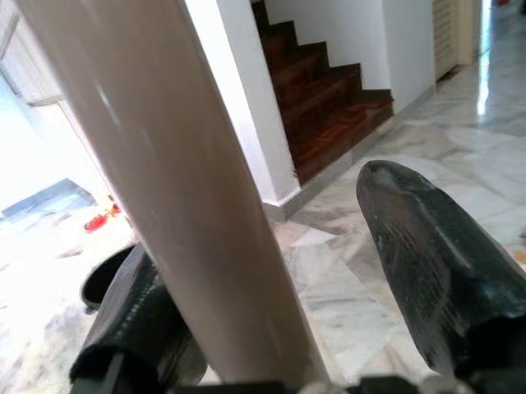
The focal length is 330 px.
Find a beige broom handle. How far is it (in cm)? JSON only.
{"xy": [165, 206], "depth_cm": 6.1}
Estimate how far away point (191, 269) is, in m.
0.065
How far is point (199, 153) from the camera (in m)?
0.060
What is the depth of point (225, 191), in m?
0.063
